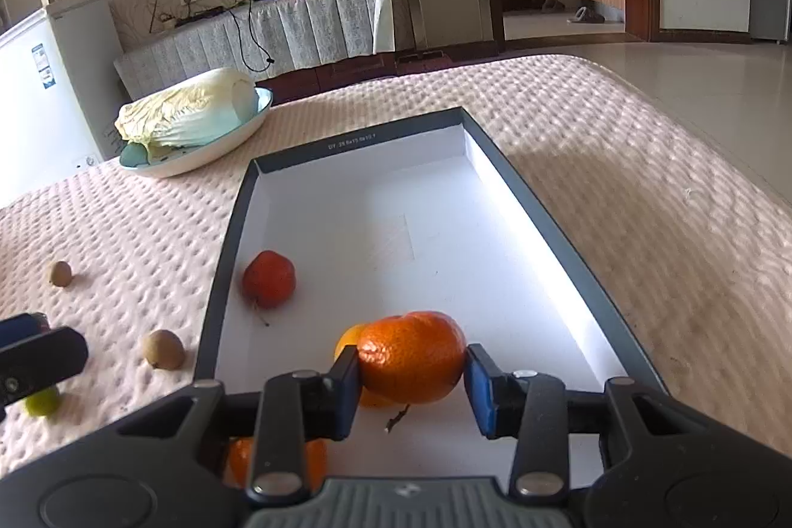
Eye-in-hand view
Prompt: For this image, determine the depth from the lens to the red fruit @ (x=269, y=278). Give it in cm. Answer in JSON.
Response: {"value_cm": 24.0}

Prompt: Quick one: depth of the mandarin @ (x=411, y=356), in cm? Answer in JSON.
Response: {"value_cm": 12.7}

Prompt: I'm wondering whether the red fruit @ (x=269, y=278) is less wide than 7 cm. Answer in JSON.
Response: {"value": true}

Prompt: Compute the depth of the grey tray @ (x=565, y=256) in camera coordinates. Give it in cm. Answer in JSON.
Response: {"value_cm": 19.7}

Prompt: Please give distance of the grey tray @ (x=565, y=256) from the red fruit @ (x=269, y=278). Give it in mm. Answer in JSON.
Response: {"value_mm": 156}

